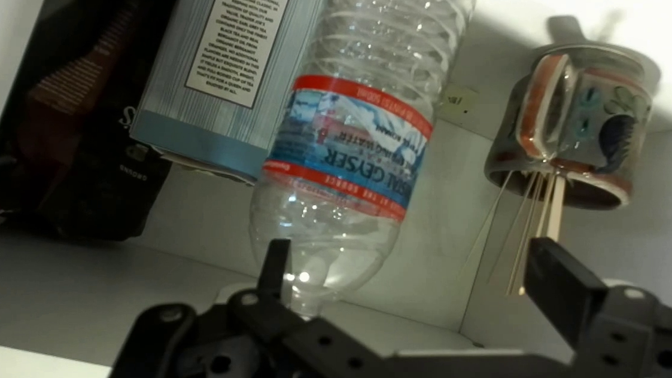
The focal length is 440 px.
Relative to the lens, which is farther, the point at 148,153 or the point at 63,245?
the point at 148,153

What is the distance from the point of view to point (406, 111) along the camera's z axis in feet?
0.536

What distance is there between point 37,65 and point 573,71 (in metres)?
0.324

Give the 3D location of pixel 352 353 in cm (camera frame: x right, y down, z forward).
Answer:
(0.3, 3.3, 8.7)

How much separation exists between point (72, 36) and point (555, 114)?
0.980 ft

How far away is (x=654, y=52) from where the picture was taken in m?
0.241

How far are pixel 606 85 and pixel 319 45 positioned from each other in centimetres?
16.0

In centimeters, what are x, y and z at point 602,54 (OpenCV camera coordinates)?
(14.6, -7.4, 24.4)

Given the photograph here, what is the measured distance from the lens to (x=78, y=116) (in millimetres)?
304

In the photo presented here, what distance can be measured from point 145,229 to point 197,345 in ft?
0.971

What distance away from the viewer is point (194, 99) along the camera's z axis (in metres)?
0.244

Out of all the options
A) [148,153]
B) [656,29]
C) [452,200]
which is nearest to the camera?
[656,29]

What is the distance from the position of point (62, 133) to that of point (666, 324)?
0.336m

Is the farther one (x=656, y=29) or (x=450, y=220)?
(x=450, y=220)

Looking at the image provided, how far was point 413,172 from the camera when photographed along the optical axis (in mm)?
171

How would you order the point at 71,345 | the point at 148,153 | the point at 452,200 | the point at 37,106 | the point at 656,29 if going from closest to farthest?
the point at 71,345 < the point at 656,29 < the point at 37,106 < the point at 148,153 < the point at 452,200

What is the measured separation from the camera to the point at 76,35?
289mm

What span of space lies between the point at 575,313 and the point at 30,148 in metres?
0.323

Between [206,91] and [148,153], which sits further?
[148,153]

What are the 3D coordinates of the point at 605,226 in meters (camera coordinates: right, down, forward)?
(0.210, 0.029, 0.346)

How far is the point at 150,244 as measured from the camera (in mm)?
374

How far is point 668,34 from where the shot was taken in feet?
0.734

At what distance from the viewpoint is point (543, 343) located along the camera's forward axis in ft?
1.202
